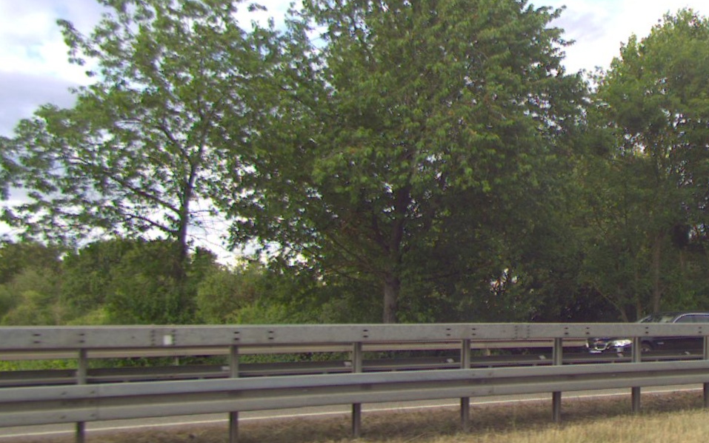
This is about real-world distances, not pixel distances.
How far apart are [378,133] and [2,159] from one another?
8.72m

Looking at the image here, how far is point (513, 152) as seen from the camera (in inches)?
717

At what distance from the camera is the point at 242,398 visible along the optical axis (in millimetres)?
7211

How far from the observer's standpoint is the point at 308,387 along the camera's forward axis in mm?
7466

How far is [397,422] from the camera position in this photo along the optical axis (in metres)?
8.42

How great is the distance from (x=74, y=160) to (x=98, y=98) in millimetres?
1434

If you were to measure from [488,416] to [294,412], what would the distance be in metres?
2.35

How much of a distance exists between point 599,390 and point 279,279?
1565 centimetres

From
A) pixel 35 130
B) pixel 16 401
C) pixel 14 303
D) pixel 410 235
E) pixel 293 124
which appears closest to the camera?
pixel 16 401

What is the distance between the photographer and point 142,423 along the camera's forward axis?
27.2ft

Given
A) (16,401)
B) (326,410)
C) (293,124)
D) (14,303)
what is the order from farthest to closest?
(14,303), (293,124), (326,410), (16,401)

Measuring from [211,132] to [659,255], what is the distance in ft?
56.7

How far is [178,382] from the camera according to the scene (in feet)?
22.9

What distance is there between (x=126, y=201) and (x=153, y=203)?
0.78 metres

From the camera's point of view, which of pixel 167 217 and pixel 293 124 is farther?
pixel 167 217

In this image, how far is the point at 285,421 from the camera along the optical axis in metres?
8.39

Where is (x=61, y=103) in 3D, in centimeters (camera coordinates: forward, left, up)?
(1929, 673, 260)

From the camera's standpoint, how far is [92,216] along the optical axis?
62.3 ft

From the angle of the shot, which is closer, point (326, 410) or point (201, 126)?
point (326, 410)

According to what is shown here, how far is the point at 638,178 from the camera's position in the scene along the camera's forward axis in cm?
2825

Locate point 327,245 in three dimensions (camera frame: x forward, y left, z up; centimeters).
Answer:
(2767, 92, -89)

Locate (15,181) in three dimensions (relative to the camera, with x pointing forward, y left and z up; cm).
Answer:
(1946, 788, 84)

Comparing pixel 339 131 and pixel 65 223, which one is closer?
pixel 339 131
